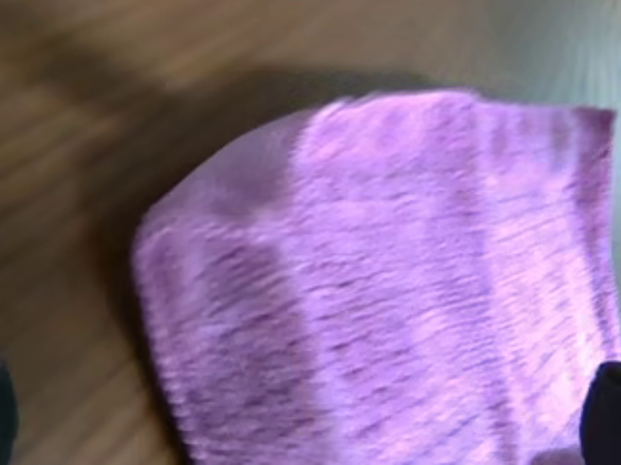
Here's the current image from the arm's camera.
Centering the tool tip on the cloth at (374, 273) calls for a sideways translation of 2.5cm to the right.
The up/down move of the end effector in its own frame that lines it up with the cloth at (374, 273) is 3.6cm down.
